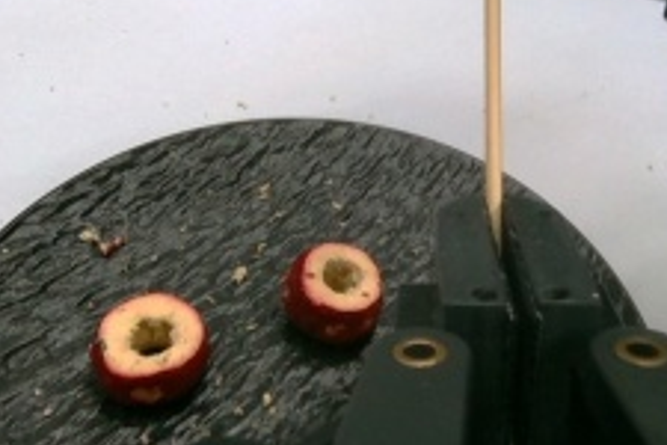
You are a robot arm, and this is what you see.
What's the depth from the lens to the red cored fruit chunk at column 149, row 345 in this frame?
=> 7.0 inches
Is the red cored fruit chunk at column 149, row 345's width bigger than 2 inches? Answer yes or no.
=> No
